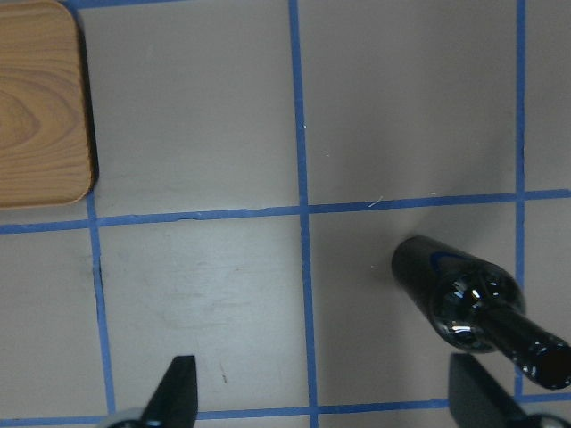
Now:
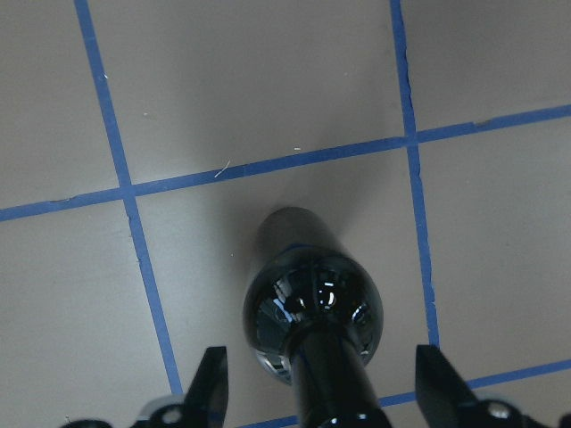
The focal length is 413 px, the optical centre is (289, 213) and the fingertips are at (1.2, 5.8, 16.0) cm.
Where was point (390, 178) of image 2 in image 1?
[500, 223]
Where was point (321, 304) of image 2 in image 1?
[491, 294]
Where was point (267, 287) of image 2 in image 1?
[447, 285]
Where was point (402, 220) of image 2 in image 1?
[506, 256]
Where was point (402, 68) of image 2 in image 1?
[519, 144]
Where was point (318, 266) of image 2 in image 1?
[483, 271]
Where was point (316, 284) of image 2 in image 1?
[484, 283]
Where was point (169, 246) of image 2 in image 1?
[327, 253]
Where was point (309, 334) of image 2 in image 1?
[489, 310]
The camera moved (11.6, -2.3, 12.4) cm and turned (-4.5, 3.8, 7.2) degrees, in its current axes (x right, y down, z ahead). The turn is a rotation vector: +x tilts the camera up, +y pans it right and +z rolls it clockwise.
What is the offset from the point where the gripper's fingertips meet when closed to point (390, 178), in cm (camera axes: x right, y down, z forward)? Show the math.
Same point in image 1: (500, 223)
Lens distortion: small
Without the rotation = (500, 223) rotated by (4.5, -3.8, -7.2) degrees = (465, 167)
Parallax in x = 465 - 390 = 75 px
Pixels from centre = 465 - 289 = 176 px
Depth = (focal length * move right - pixels from centre * move ahead) / parallax = (413 * 11.6 - 176 * 12.4) / 75 = (4790.8 - 2182.4) / 75 = 2608.4 / 75 = 34.8 cm
Right of the camera = (x - centre x) * depth / focal length = (390 - 289) * 34.8 / 413 = 8.5 cm
Down from the camera = (y - centre y) * depth / focal length = (178 - 213) * 34.8 / 413 = -2.9 cm
Offset = (right, down, depth) - fingertips = (8.5, -2.9, 34.8) - (1.2, 5.8, 16.0) = (7.3, -8.7, 18.8) cm
Is that point where the fingertips would close? no
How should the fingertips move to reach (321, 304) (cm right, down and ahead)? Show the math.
Same point in image 1: (491, 294)
Lens distortion: small
Without the rotation = (491, 294) rotated by (4.5, -3.8, -7.2) degrees = (463, 236)
Parallax in x = 463 - 321 = 142 px
Pixels from centre = 463 - 289 = 174 px
Depth = (focal length * move right - pixels from centre * move ahead) / parallax = (413 * 11.6 - 174 * 12.4) / 142 = (4790.8 - 2157.6) / 142 = 2633.2 / 142 = 18.5 cm
Right of the camera = (x - centre x) * depth / focal length = (321 - 289) * 18.5 / 413 = 1.4 cm
Down from the camera = (y - centre y) * depth / focal length = (304 - 213) * 18.5 / 413 = 4.1 cm
Offset = (right, down, depth) - fingertips = (1.4, 4.1, 18.5) - (1.2, 5.8, 16.0) = (0.2, -1.7, 2.5) cm
Is that point where the fingertips would close? no
